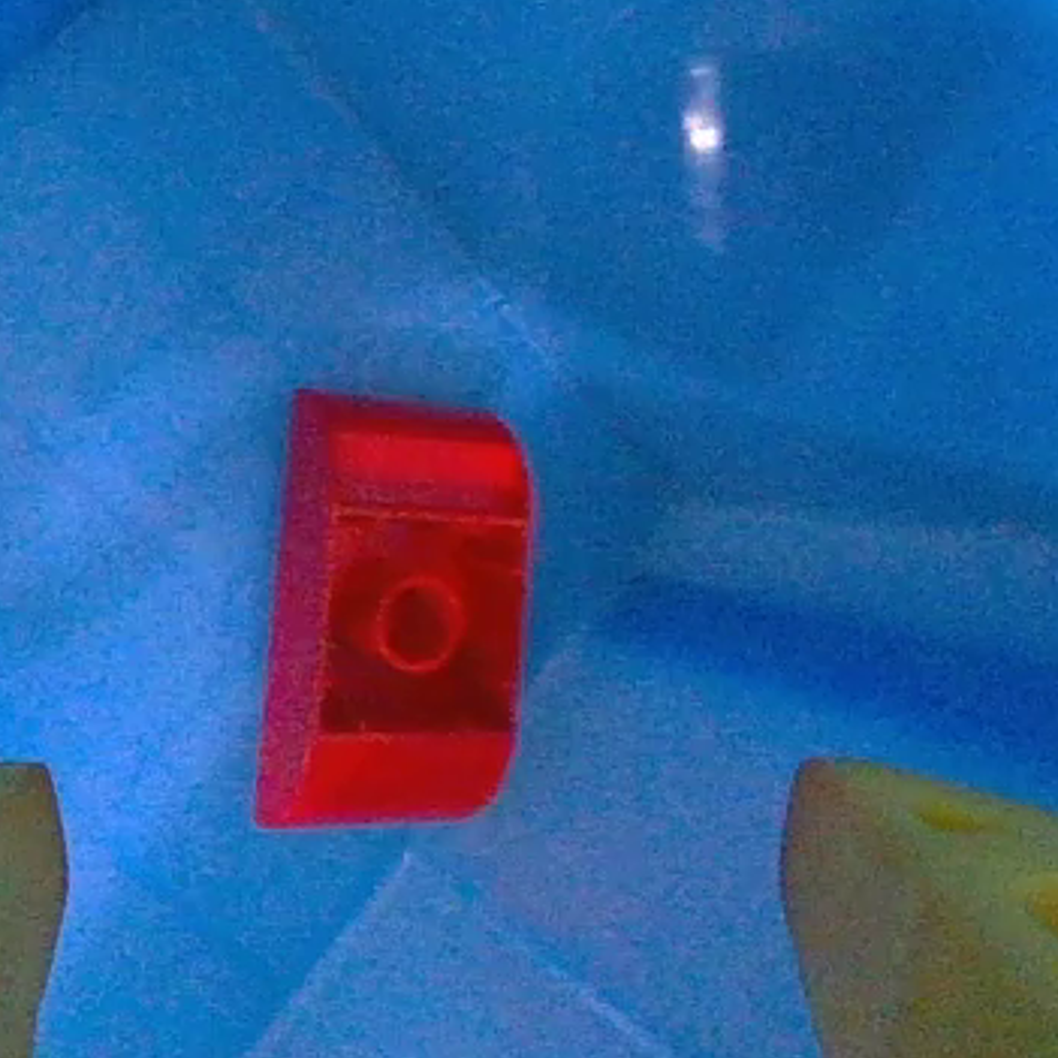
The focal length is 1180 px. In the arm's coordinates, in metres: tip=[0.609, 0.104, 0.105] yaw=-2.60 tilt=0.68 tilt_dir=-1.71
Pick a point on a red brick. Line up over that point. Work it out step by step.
Red brick: at (396, 643)
Where the gripper would land: (158, 660)
Error right in the picture ≈ 0.028 m
Error up in the picture ≈ 0.003 m
Picture right, in the arm's axes = (cos(yaw), sin(yaw)) = (cos(-2.60), sin(-2.60)) = (-0.857, -0.516)
Picture up, in the arm's axes = (-sin(yaw), cos(yaw)) = (0.516, -0.857)
Move = error right × picture right + error up × picture up = 0.028 × (-0.857, -0.516) + 0.003 × (0.516, -0.857) = (-0.022, -0.017) m
Goal = tip + move = (0.609, 0.104) + (-0.022, -0.017) = (0.587, 0.087) m
Distance to move = √((-0.022)² + (-0.017)²) = 0.028 m
Lined up before the move (within 0.02 m)? 0.028 ≥ 0.02, so no
